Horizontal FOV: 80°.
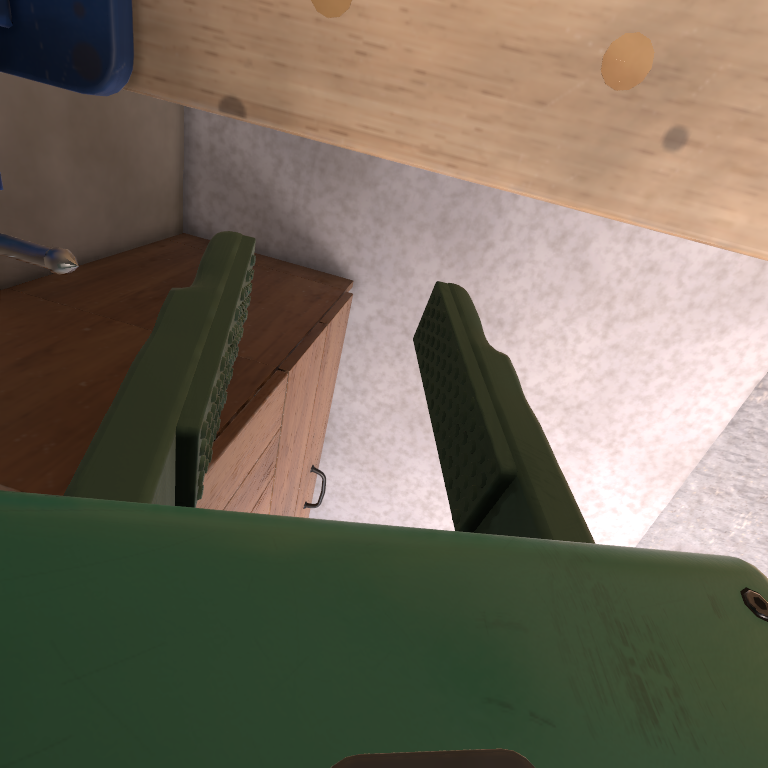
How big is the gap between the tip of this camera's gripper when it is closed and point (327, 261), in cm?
98.1

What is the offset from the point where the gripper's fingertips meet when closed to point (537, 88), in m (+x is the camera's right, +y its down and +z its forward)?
(0.075, -0.087, 0.045)

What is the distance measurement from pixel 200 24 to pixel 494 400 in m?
0.214

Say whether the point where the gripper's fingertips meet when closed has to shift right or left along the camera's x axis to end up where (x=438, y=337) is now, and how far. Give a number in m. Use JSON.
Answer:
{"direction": "right", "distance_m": 0.028}

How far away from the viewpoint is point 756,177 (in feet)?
0.616

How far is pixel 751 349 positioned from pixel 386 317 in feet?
2.647

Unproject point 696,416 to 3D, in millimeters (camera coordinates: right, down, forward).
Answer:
(742, 77, 1094)

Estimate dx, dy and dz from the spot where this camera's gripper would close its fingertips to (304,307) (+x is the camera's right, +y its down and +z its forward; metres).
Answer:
(-0.140, -0.114, 0.744)

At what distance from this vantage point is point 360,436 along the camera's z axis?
1.298 metres

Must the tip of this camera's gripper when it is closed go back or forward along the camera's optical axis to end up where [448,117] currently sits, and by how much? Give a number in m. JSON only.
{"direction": "forward", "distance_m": 0.055}

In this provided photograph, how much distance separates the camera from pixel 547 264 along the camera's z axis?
0.997 meters

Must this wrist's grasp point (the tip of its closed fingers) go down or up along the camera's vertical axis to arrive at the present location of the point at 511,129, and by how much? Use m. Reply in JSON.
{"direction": "up", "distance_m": 0.075}

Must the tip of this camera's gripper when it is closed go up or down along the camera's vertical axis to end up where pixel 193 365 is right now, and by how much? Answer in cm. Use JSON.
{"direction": "down", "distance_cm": 3.0}

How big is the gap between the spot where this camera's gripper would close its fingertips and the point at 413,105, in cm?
10.6

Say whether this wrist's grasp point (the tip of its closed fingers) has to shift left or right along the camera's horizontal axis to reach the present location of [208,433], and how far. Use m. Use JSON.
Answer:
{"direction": "left", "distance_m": 0.017}

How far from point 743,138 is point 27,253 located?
0.306 m

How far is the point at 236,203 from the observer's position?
1057 millimetres

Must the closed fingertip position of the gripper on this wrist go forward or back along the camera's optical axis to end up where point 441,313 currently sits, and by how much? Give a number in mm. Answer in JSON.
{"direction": "back", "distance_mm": 18}

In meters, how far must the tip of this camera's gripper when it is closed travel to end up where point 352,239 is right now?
0.954

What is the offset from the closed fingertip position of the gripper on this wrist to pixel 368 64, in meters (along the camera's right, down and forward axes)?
(0.007, -0.101, 0.052)
